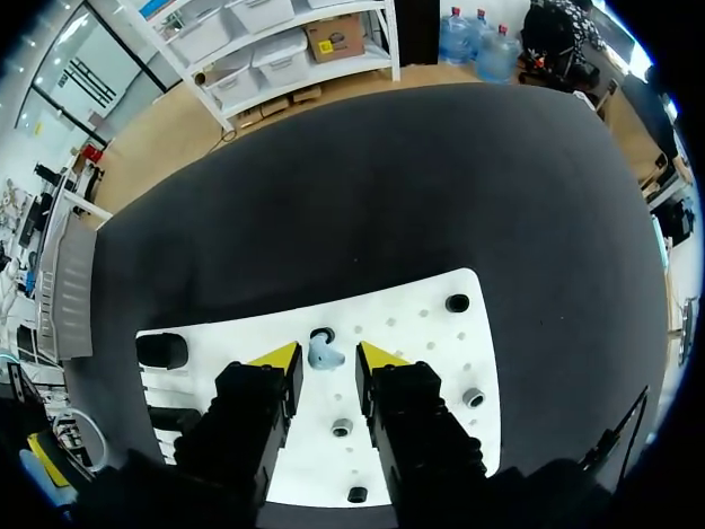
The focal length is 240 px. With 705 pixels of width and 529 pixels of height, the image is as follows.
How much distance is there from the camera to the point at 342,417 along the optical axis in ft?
0.407

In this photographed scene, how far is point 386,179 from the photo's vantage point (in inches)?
6.52

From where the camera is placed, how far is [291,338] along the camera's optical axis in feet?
0.460

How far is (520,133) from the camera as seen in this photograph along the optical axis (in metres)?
0.160

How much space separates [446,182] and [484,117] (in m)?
0.096

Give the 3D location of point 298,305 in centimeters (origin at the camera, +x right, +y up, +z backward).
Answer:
(-3.6, -2.7, -15.4)

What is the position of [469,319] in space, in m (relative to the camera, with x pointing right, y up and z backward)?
(0.071, -0.033, -0.128)

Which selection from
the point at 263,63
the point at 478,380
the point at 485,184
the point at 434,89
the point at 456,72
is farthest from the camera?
the point at 456,72

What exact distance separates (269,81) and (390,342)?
147.6 centimetres

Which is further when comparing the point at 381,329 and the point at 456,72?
the point at 456,72

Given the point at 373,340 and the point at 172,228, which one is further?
the point at 172,228

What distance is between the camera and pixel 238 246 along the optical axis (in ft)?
0.560

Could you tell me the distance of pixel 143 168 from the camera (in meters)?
1.408

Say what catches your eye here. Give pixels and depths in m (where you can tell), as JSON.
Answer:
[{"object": "tiny pale earbud", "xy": [323, 354]}, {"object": "white board", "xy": [425, 334], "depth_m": 0.131}]

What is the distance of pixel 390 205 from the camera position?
16.0cm

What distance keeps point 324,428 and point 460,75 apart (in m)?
1.857

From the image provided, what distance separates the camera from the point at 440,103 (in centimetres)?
17.8

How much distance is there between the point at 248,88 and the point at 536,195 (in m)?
1.501
